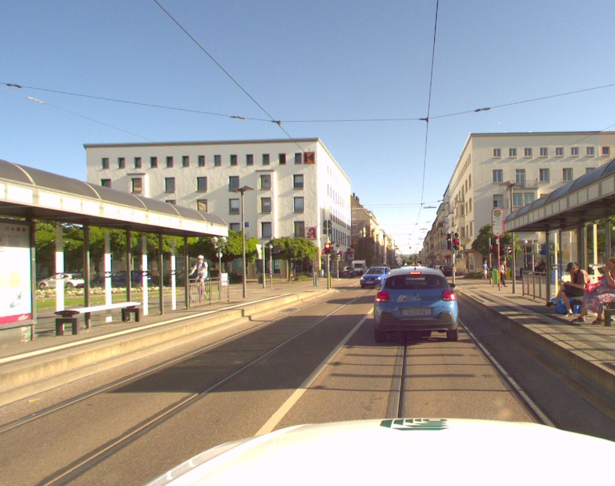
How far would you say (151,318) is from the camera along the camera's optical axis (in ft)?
38.7

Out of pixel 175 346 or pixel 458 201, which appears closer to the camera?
pixel 175 346

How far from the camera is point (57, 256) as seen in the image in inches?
380

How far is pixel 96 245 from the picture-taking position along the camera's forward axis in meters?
47.0

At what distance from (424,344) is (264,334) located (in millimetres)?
3884

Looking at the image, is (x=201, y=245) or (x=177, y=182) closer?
(x=201, y=245)

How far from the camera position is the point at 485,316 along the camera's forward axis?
9.85m

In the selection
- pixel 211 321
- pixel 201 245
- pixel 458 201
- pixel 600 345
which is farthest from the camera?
pixel 458 201

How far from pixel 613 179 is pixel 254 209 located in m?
52.7

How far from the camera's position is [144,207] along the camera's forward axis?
1006 centimetres

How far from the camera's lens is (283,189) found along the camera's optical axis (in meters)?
55.6

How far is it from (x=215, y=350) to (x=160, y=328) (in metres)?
1.55

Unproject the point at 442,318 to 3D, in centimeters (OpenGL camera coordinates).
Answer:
(256, -142, -738)

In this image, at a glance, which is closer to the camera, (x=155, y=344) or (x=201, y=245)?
(x=155, y=344)

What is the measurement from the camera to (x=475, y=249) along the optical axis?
140ft

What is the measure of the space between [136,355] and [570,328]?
25.0 ft

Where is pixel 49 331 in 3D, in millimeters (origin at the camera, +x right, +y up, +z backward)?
(-5340, -1926, -10384)

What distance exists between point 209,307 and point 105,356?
687cm

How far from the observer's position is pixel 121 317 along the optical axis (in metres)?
13.1

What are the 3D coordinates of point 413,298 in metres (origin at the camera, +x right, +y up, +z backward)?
(2.03, -1.05, -7.60)

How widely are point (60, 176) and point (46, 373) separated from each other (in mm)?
3516

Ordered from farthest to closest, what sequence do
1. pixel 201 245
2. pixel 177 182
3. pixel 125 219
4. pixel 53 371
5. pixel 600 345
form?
pixel 177 182
pixel 201 245
pixel 125 219
pixel 53 371
pixel 600 345

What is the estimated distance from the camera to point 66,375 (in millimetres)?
6572
